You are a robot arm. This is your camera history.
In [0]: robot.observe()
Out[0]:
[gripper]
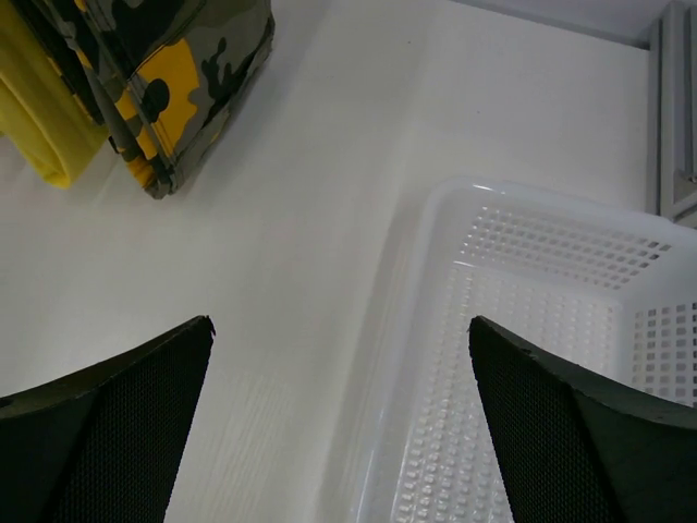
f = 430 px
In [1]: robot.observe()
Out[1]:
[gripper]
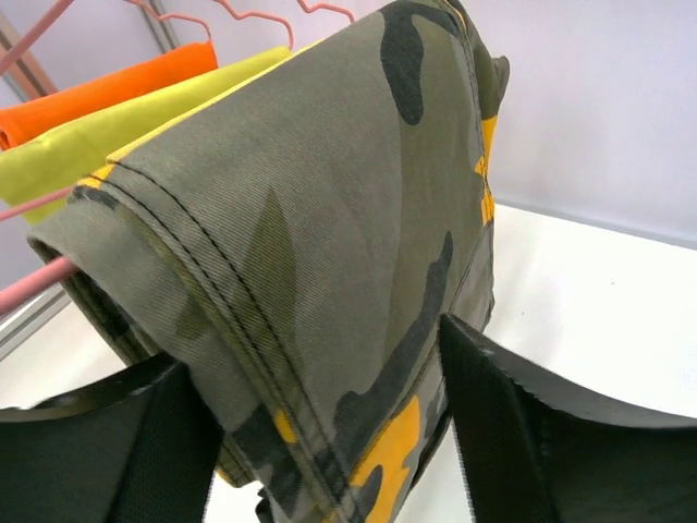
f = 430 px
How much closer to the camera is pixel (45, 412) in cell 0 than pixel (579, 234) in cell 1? 19 inches
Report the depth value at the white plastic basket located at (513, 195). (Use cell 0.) 14 inches
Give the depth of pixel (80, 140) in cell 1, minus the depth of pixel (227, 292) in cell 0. -5 inches
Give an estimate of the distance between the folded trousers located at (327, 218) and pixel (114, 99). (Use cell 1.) 16 inches
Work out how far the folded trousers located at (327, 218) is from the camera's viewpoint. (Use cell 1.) 5 inches
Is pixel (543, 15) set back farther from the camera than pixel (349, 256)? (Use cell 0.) yes
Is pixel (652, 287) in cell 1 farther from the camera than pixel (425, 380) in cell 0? yes
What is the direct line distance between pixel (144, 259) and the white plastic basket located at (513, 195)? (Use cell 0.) 15 inches
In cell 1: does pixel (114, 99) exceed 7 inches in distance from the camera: yes
